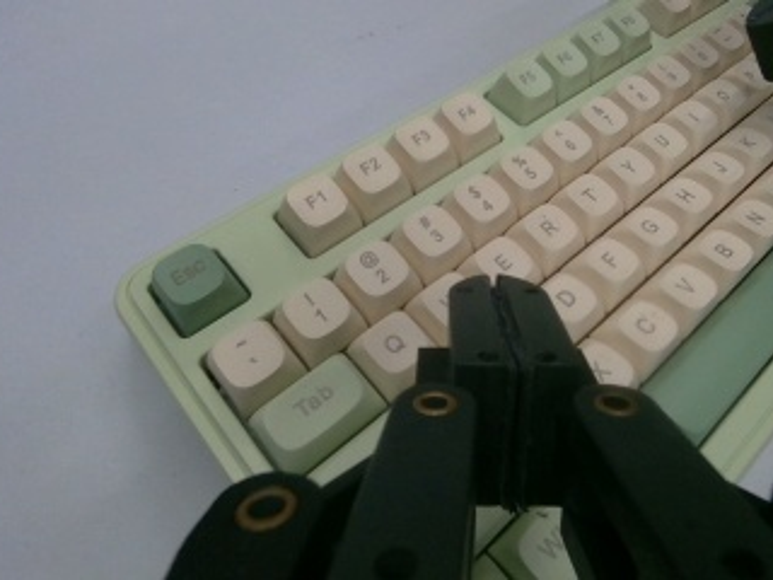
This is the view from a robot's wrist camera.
- length of the Tab key: 1.1 inches
- width (the Tab key): 0.7 inches
